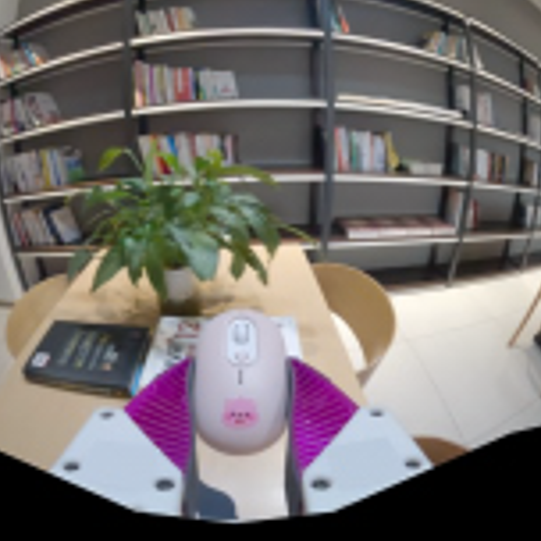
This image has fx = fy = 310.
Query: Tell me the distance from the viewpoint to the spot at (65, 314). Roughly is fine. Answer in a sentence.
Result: The depth is 0.7 metres.
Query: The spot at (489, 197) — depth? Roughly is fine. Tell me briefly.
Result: About 2.2 metres.
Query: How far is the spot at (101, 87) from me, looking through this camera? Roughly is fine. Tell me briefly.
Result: 1.6 metres or so.
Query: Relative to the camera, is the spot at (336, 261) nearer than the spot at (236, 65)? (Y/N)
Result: N
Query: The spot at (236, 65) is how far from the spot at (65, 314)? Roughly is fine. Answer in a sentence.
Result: It's about 1.7 metres.
